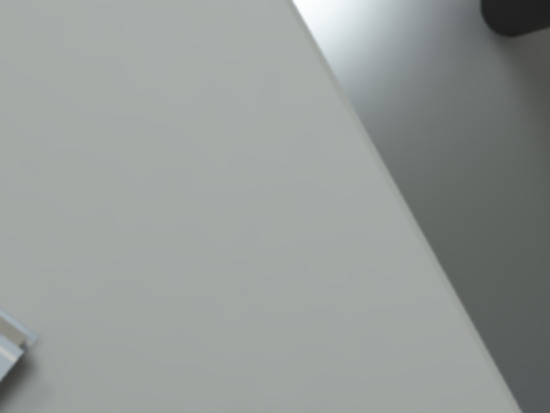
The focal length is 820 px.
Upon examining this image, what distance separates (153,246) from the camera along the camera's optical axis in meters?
0.215

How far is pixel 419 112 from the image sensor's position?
1149 mm

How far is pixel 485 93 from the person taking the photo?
114.7cm

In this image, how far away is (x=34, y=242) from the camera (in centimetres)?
21.4

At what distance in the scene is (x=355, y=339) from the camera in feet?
0.717

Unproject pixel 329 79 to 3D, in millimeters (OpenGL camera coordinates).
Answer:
(14, 32, -211)

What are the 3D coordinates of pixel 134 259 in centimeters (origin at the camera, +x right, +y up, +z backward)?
(-3.7, -1.4, -21.5)

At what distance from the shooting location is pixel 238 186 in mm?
213

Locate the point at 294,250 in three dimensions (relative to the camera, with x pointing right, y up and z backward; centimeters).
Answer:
(0.5, -1.2, -21.6)

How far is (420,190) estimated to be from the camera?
3.811ft

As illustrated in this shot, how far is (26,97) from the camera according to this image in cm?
21.0

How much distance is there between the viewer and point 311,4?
113.1 centimetres
